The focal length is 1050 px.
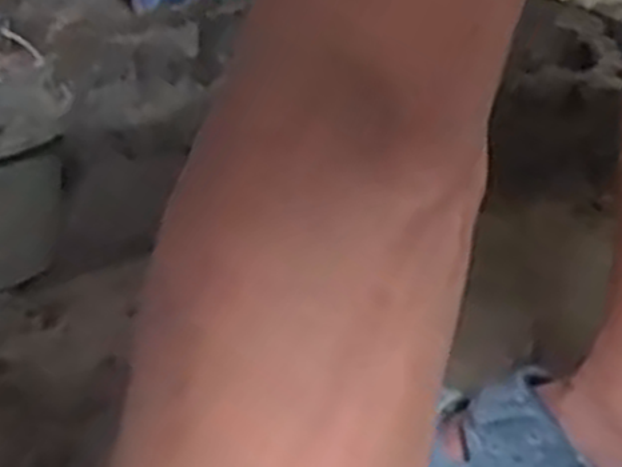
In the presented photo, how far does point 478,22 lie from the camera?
24.6 cm

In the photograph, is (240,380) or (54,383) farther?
(54,383)

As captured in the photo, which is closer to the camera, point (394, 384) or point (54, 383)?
point (394, 384)

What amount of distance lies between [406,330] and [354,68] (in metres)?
0.07

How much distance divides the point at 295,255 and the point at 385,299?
28 millimetres

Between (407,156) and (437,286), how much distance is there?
39 millimetres

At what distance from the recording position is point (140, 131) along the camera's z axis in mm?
1247

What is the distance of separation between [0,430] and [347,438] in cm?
58.0

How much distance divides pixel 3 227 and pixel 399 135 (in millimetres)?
764

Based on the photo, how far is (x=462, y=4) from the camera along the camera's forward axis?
240 millimetres

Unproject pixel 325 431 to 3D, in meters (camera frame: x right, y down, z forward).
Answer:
(0.003, 0.050, 0.271)

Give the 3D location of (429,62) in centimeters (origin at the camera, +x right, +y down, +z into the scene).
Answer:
(2.8, -4.1, 24.9)

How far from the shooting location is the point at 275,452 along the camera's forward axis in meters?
0.27

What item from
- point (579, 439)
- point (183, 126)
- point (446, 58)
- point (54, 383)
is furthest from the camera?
point (183, 126)

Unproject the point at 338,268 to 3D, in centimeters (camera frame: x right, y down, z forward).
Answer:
(0.7, 0.9, 26.8)

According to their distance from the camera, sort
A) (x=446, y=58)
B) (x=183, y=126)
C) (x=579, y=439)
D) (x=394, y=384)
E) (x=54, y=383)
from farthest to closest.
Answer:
(x=183, y=126), (x=54, y=383), (x=579, y=439), (x=394, y=384), (x=446, y=58)

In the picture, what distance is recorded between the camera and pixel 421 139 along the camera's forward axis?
0.27 m

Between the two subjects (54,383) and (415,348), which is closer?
(415,348)

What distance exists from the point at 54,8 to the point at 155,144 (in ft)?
2.93

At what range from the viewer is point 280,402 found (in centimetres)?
26.6

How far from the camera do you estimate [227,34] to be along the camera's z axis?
160.5 centimetres

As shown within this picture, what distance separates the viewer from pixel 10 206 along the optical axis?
3.144 ft

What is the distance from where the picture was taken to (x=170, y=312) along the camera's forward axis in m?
0.27
